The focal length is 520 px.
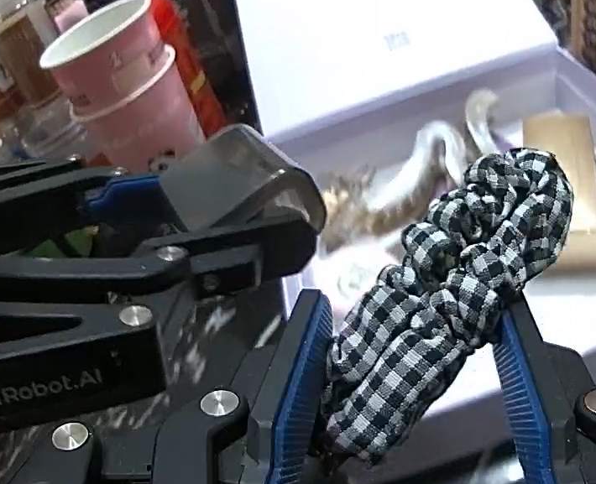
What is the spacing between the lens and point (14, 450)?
1.082 feet

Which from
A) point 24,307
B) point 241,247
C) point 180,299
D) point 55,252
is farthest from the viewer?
point 55,252

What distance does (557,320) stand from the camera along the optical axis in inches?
9.73

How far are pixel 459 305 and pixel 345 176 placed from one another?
0.278 m

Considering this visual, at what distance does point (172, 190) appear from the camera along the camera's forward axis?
16.9cm

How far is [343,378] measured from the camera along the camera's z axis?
113 mm

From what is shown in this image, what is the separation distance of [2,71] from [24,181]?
298 millimetres

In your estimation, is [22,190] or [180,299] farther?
[22,190]

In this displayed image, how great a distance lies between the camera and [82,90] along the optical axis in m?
0.302

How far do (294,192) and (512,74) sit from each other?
0.831ft

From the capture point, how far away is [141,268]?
0.119m

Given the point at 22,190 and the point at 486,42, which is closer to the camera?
the point at 22,190

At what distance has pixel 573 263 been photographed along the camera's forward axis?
0.827 ft

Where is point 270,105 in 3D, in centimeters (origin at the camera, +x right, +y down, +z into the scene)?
(-2.1, -9.6, 36.1)

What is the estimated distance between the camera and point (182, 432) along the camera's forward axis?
7.9 cm

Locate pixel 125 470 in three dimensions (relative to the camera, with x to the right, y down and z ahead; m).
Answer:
(-0.030, 0.038, 0.076)

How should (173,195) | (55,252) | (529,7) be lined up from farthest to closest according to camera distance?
(55,252) > (529,7) > (173,195)

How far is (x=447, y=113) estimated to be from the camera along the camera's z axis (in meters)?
0.347

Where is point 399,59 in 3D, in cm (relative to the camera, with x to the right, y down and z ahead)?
(7.0, -12.8, 34.2)

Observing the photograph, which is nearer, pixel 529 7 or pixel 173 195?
pixel 173 195

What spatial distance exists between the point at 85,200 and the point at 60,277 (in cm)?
6.5

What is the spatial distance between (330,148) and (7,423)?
301mm

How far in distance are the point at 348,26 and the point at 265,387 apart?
333mm
